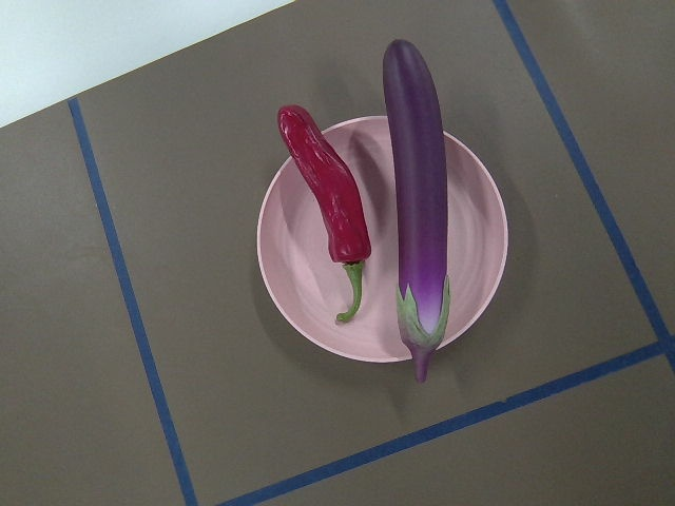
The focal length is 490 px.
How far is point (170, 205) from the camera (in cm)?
45.0
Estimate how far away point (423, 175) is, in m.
0.361
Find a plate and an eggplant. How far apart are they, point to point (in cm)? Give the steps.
Plate: at (308, 287), depth ≈ 41.5 cm
Eggplant: at (411, 99), depth ≈ 36.3 cm
Gap in the image plane ≈ 16.3 cm
Depth gap = 41.5 - 36.3 = 5.2 cm
Distance = sqrt(gap in the image plane^2 + depth gap^2) = sqrt(16.3^2 + 5.2^2) = 17.1 cm
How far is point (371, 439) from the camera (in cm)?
39.8
